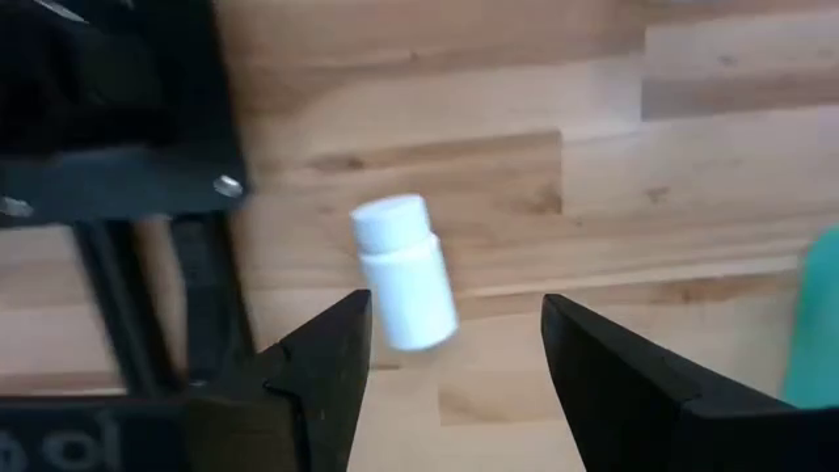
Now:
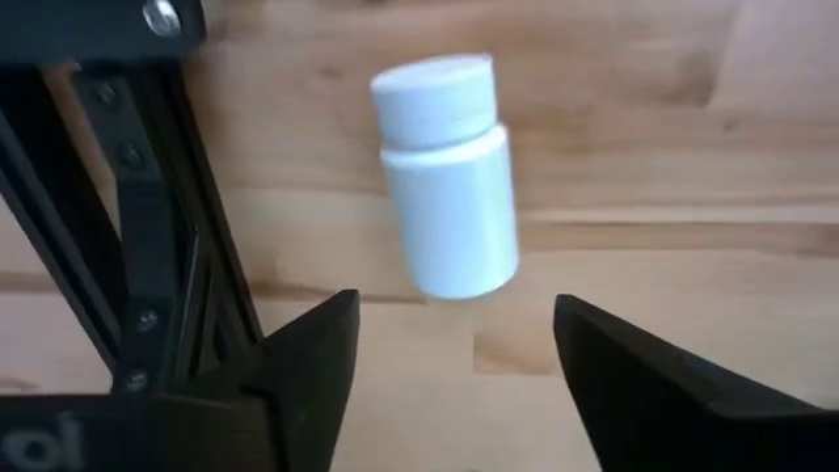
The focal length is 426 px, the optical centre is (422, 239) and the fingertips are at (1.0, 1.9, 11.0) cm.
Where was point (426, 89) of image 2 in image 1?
[386, 217]
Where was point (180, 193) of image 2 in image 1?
[225, 293]
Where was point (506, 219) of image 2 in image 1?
[445, 294]
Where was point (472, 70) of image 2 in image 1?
[412, 204]
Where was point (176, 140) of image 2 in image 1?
[224, 259]
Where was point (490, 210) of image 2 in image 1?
[431, 287]
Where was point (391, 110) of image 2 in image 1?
[365, 231]
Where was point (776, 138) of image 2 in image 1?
[610, 229]
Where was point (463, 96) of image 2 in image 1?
[407, 219]
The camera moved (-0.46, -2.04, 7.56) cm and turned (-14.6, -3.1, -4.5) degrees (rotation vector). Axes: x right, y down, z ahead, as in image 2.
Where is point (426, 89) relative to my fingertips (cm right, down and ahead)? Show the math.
In image 1: (386, 217)
Lens distortion: small, but there's too little parallax to triangulate reliably
Depth ~ 11.4 cm
Right of the camera = (x - centre x) * depth / focal length = (426 - 422) * 11.4 / 426 = 0.1 cm
Down from the camera = (y - centre y) * depth / focal length = (89 - 239) * 11.4 / 426 = -4.0 cm
From the fingertips = (right, down, depth) - fingertips = (0.1, -4.0, 11.4) - (1.0, 1.9, 11.0) = (-0.9, -5.9, 0.4) cm
If I closed now, would that point be between the fingertips? no
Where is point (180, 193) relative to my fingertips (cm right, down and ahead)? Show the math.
In image 1: (225, 293)
Lens distortion: small
Corrected for the turn = (225, 293) rotated by (14.6, 3.1, 4.5) degrees = (252, 169)
Shift in x = 252 - 180 = 72 px
Pixels from centre = 252 - 422 = -170 px
Depth = (focal length * move right - pixels from centre * move ahead) / shift = (426 * (-0.46) - (-170) * 7.56) / 72 = (-195.96 - (-1285.2)) / 72 = 1089.24 / 72 = 15.1 cm
Right of the camera = (x - centre x) * depth / focal length = (180 - 422) * 15.1 / 426 = -8.6 cm
Down from the camera = (y - centre y) * depth / focal length = (193 - 239) * 15.1 / 426 = -1.6 cm
From the fingertips = (right, down, depth) - fingertips = (-8.6, -1.6, 15.1) - (1.0, 1.9, 11.0) = (-9.6, -3.5, 4.1) cm
If I closed now, would that point be between the fingertips? no
